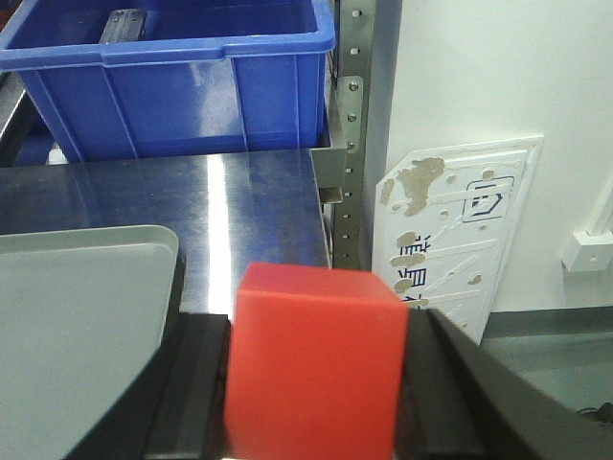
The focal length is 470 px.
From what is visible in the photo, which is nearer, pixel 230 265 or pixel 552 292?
pixel 230 265

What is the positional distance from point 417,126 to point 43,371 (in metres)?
0.67

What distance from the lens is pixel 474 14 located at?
2.353 ft

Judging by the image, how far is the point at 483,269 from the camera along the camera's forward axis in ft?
3.54

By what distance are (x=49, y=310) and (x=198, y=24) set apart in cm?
57.3

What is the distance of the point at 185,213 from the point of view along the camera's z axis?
49.3 centimetres

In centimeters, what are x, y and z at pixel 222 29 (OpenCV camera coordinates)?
(-14.2, -31.0, 79.6)

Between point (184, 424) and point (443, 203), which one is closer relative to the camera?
point (184, 424)

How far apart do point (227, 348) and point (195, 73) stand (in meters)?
0.46

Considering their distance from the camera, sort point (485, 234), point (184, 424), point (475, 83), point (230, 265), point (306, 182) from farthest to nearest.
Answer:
point (485, 234) > point (475, 83) > point (306, 182) > point (230, 265) > point (184, 424)

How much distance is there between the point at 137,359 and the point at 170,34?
24.01 inches

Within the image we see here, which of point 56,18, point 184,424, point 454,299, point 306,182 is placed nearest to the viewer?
point 184,424

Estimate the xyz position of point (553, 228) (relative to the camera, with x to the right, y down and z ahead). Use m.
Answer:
(0.539, 0.032, 1.047)

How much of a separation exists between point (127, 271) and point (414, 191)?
60.4cm

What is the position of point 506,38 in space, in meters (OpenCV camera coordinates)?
(0.311, -0.275, 0.748)

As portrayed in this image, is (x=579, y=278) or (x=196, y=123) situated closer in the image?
(x=196, y=123)

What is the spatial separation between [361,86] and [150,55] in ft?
1.08

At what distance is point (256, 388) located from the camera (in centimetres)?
8.6

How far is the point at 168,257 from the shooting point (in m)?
0.44

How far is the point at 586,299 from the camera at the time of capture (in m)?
1.24

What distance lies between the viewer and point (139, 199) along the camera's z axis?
1.695ft

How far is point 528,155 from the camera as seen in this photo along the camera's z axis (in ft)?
2.95

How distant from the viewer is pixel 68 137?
0.55m
